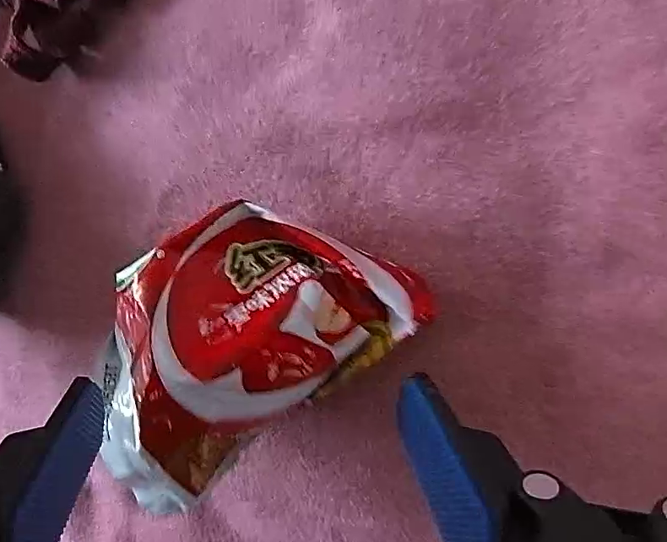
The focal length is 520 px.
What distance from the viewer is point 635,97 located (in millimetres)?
128

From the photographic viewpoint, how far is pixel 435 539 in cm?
14.0

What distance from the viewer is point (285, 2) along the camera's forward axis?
0.484 ft

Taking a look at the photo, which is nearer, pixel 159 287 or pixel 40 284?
pixel 159 287

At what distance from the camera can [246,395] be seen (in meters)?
0.12

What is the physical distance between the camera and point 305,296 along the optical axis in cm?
12.2

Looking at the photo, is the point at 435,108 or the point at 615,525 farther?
the point at 435,108

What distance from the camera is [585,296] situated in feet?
0.44

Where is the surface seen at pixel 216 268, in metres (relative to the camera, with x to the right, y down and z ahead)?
(-0.028, 0.000, 0.125)

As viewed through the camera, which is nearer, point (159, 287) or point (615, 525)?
point (615, 525)

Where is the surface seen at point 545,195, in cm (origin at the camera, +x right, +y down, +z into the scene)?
(6.0, -2.0, 13.5)

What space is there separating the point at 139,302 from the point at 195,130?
6.3cm

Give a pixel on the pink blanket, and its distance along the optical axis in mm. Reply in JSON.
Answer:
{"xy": [549, 64], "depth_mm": 133}

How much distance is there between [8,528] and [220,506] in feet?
0.33

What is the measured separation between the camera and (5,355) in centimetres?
17.5

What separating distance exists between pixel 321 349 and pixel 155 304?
41 mm

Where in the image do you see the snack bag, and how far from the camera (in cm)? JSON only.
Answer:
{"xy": [253, 343], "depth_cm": 11.8}

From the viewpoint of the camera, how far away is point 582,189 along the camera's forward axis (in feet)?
0.43
